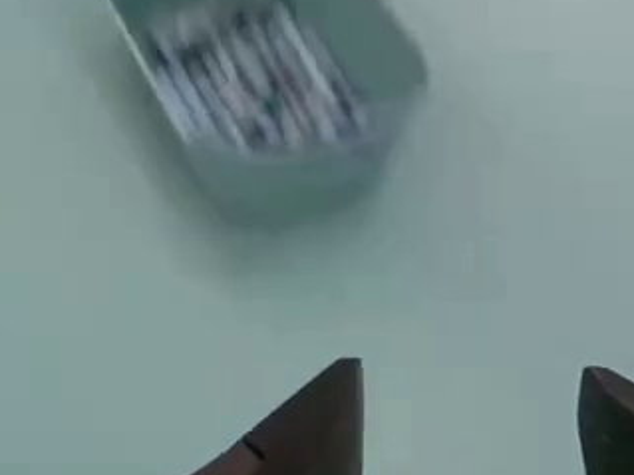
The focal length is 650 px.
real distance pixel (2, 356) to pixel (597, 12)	38.9 centimetres
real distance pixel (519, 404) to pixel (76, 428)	16.5 centimetres
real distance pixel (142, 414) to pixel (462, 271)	14.4 centimetres
